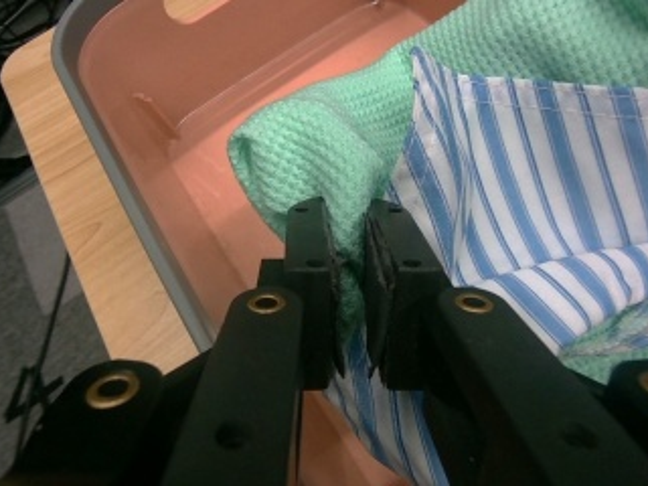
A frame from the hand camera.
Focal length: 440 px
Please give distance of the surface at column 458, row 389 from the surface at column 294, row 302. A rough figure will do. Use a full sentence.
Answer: The straight-line distance between the surface at column 458, row 389 and the surface at column 294, row 302 is 3 centimetres.
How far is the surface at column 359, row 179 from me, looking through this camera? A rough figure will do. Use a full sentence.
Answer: Measured from the camera, the surface at column 359, row 179 is 10 centimetres away.
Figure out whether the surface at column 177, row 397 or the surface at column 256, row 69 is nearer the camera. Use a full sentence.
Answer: Of the surface at column 256, row 69 and the surface at column 177, row 397, nearest the camera position is the surface at column 177, row 397.
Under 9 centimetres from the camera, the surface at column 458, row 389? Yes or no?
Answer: Yes
